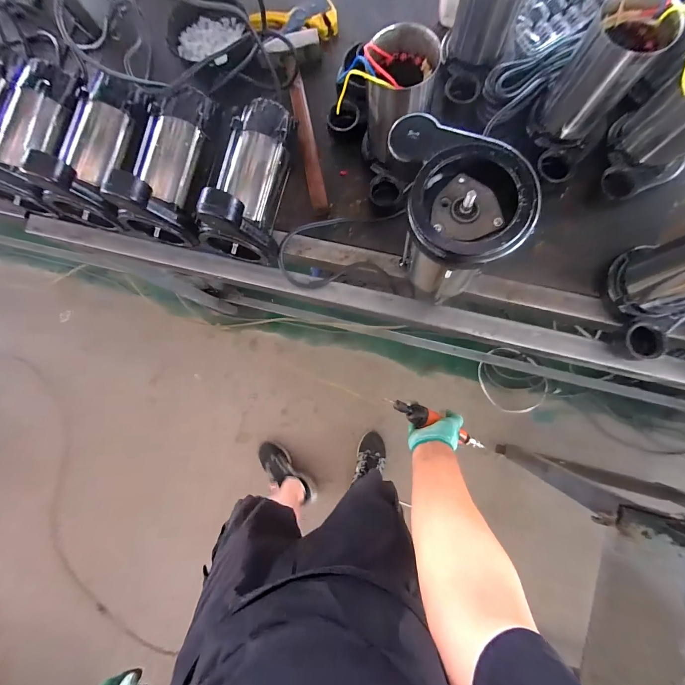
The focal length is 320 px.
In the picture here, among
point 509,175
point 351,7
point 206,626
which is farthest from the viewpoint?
point 351,7

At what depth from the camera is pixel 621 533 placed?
2.024ft

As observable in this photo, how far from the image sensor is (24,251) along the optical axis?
1281 millimetres

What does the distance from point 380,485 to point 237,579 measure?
0.344 metres

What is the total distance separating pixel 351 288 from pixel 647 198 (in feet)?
1.682

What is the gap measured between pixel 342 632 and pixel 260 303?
1.072 meters

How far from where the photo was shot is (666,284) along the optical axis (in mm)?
440

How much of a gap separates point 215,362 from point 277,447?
1.521 ft

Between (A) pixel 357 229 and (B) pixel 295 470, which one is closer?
(A) pixel 357 229

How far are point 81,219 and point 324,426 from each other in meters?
0.990

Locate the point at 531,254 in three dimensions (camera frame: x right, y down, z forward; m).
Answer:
(0.310, -0.144, 0.528)

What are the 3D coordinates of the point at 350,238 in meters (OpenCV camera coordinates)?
(0.013, -0.177, 0.548)

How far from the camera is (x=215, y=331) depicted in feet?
4.545

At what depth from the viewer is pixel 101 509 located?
4.713 ft

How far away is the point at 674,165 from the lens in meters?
0.484

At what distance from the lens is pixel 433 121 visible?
12.40 inches

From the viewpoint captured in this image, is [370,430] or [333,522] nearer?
[333,522]

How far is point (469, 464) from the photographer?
50.36 inches

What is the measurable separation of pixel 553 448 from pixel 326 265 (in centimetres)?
122.9

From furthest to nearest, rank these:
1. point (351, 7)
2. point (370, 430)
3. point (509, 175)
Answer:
point (370, 430) > point (351, 7) > point (509, 175)

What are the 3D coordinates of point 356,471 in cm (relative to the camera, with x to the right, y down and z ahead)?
(5.1, 48.5, 120.4)

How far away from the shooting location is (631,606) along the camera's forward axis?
1.901 feet

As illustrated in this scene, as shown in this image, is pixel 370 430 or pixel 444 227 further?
pixel 370 430
